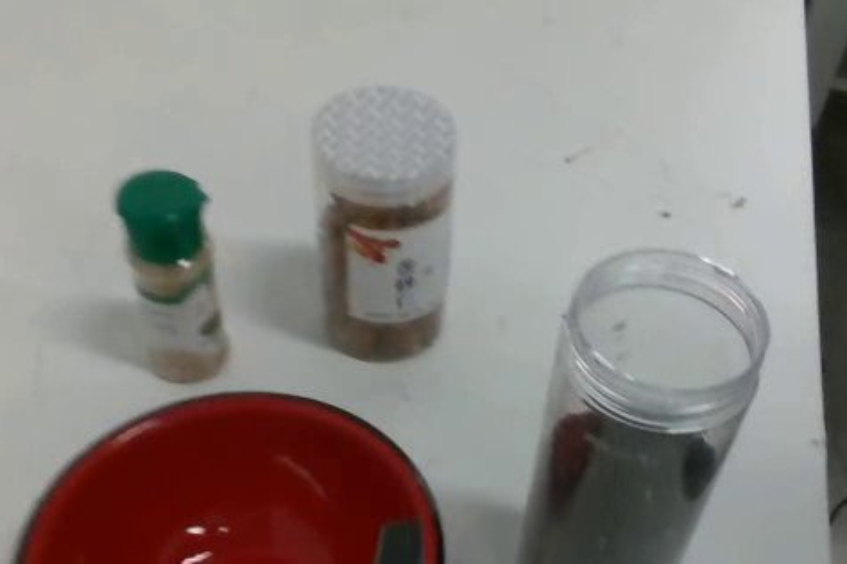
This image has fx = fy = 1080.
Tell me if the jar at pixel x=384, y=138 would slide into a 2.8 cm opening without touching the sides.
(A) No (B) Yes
(A) No
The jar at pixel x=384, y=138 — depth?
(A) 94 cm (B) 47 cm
(B) 47 cm
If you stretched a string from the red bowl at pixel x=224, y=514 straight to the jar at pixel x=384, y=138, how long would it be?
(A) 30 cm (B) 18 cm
(B) 18 cm
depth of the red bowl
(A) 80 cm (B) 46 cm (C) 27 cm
(B) 46 cm
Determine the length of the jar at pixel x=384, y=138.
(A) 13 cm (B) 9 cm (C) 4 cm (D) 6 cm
(A) 13 cm
